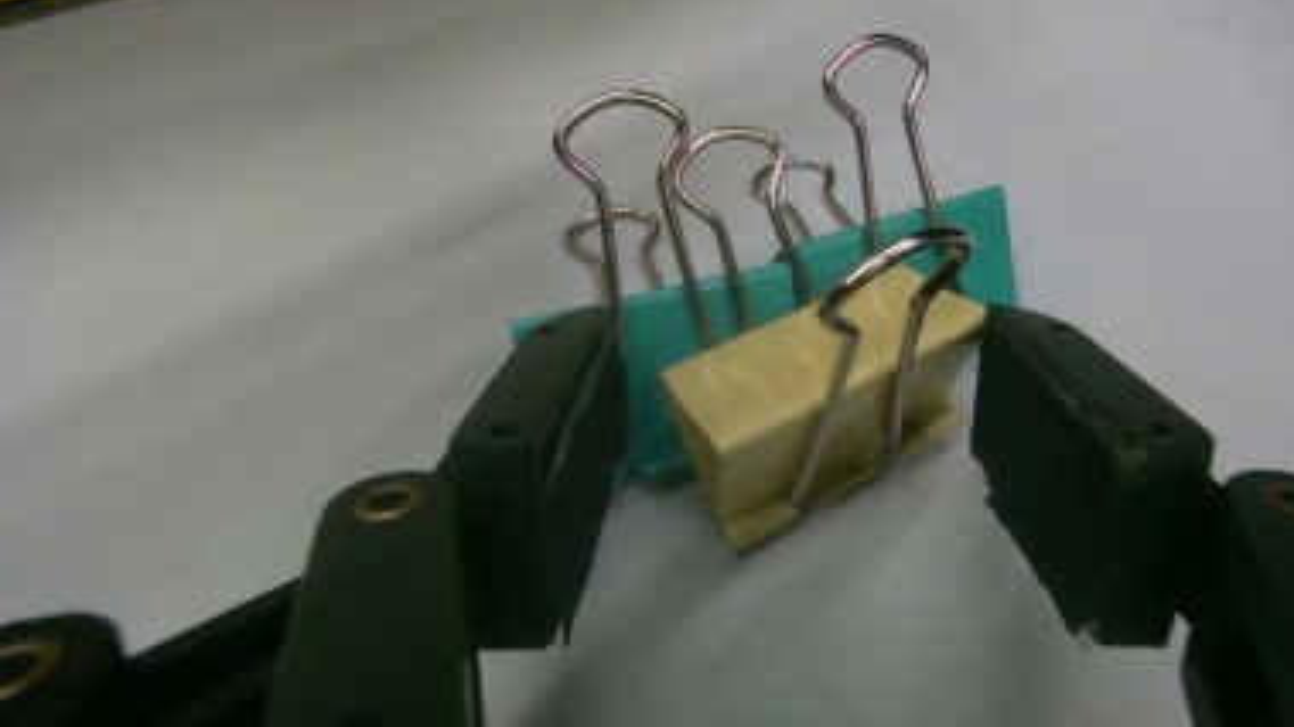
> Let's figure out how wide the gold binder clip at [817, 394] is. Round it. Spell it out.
Four centimetres
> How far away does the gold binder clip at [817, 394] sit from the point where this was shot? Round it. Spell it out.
Nine centimetres
